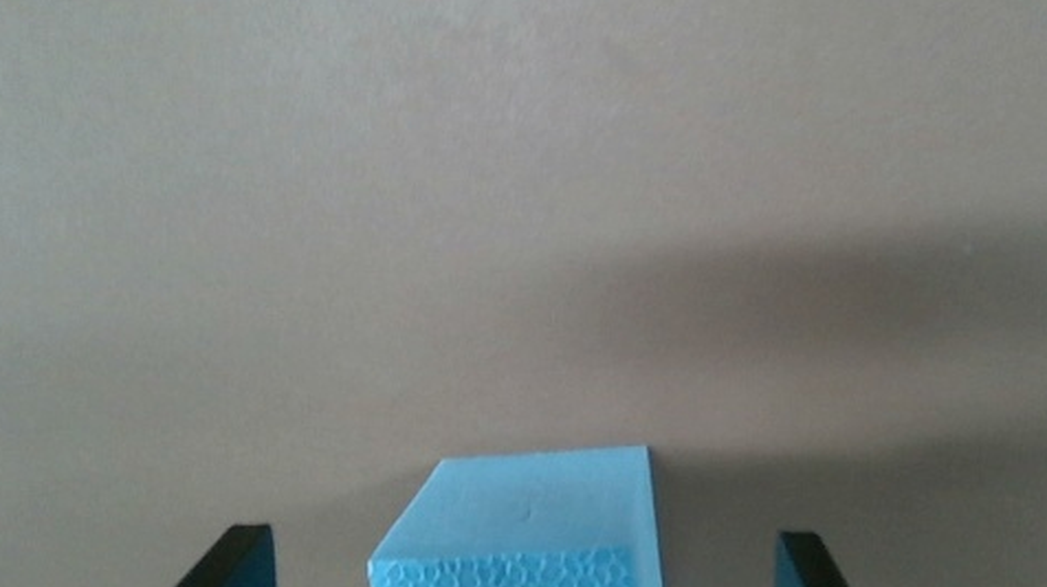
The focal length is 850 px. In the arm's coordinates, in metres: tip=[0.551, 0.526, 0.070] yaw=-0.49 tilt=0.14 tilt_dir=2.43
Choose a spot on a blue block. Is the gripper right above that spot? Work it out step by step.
Blue block: pixel (518, 574)
Where the gripper would land: (583, 430)
Gap right in the picture ≈ -0.006 m
Gap up in the picture ≈ -0.011 m
Picture right, in the arm's axes = (cos(yaw), sin(yaw)) = (cos(-0.49), sin(-0.49)) = (0.882, -0.471)
Picture up, in the arm's axes = (-sin(yaw), cos(yaw)) = (0.471, 0.882)
Move = gap right × picture right + gap up × picture up = -0.006 × (0.882, -0.471) + (-0.011) × (0.471, 0.882) = (-0.010, -0.007) m
Goal = tip + move = (0.551, 0.526) + (-0.010, -0.007) = (0.541, 0.519) m
Length of the move = √((-0.010)² + (-0.007)²) = 0.012 m
Lined up (within 0.02 m)? 0.012 < 0.02, so yes
